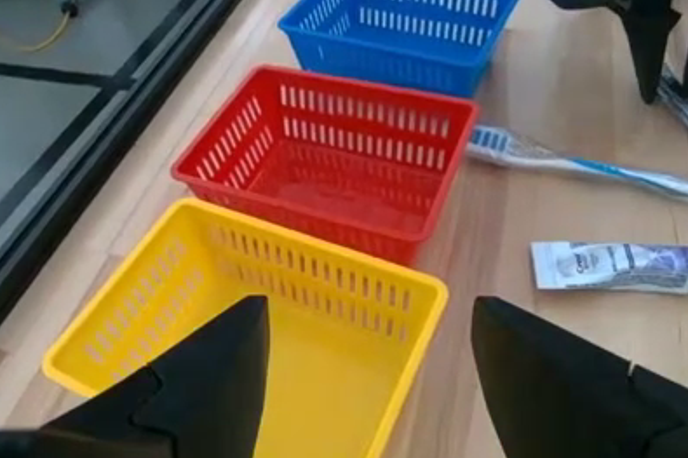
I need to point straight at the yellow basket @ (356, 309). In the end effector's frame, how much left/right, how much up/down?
Right 0.6 cm; down 8.2 cm
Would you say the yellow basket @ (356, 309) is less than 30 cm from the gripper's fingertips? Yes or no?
Yes
